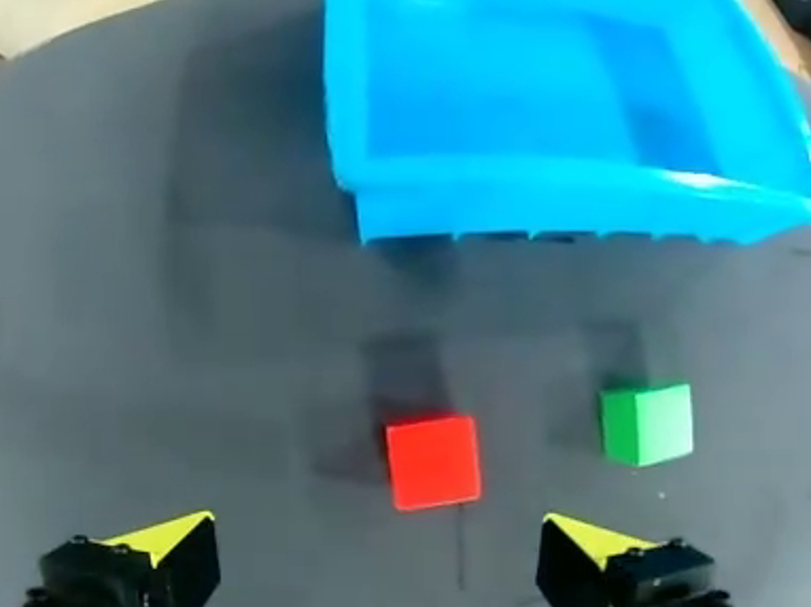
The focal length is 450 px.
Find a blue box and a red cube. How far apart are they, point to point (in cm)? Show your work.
Blue box: pixel (567, 202), depth ≈ 13.6 cm
Red cube: pixel (434, 461), depth ≈ 14.6 cm
Offset in the image plane ≈ 9.9 cm
Depth offset = 14.6 - 13.6 = 1.0 cm
Distance = √(offset in the image plane² + depth offset²) = √(9.9² + 1.0²) = 10.0 cm
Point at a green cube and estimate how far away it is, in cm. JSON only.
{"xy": [646, 423], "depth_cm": 14.7}
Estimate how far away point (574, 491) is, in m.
0.172
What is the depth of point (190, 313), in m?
0.176
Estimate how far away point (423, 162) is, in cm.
10.9
